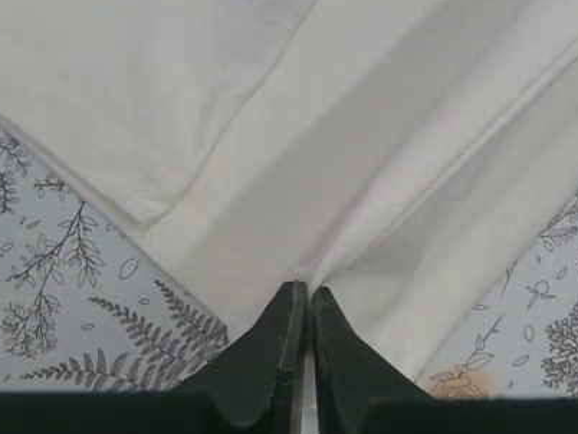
1. Depth comparison between the spot at pixel 94,433 and the spot at pixel 214,305: which is farther? Answer in JSON.
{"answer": "spot at pixel 214,305"}
2. What is the distance between the camera and the spot at pixel 512,214 (inches)? A rough figure will do. Answer in JSON.
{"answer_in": 9}
3. i need the depth for the spot at pixel 256,92
[inches] A rough figure will do. Answer in JSON.
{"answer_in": 9}
4. Where along the depth axis is the spot at pixel 107,255, counting from the camera (inches)? A rough figure will do. Answer in JSON.
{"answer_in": 9}
5. How much is the distance from the spot at pixel 107,255 to the spot at pixel 256,92 (inches)? A rough figure will do. Answer in JSON.
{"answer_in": 4}
